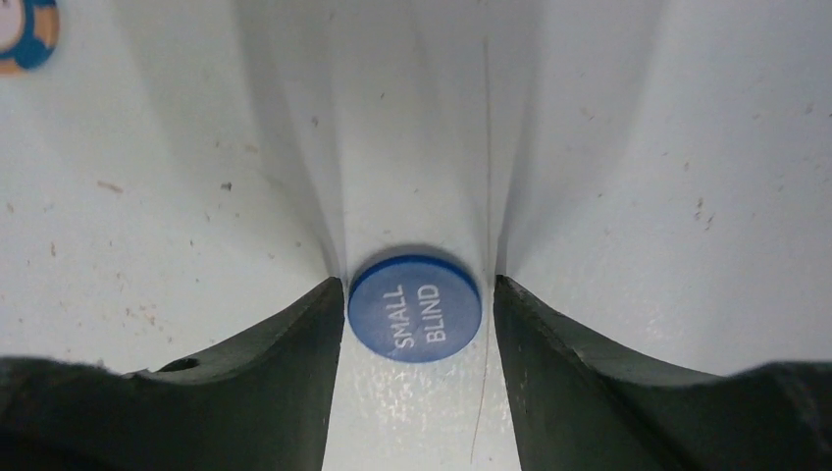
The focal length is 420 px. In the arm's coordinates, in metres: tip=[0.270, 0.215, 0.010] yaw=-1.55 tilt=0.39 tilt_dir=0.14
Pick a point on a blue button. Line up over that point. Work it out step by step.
Blue button: at (414, 309)
Where the gripper would land: (418, 285)
Offset right in the picture ≈ -0.001 m
Offset up in the picture ≈ -0.009 m
Picture right, in the arm's axes = (cos(yaw), sin(yaw)) = (cos(-1.55), sin(-1.55)) = (0.021, -1.000)
Picture up, in the arm's axes = (-sin(yaw), cos(yaw)) = (1.000, 0.021)
Move = offset right * picture right + offset up * picture up = -0.001 * (0.021, -1.000) + (-0.009) * (1.000, 0.021) = (-0.009, 0.001) m
New position = tip + move = (0.270, 0.215) + (-0.009, 0.001) = (0.261, 0.216) m
Distance to move = sqrt((-0.009)^2 + 0.001^2) = 0.009 m
Lined up before moving (within 0.02 m)? 0.009 < 0.02, so yes
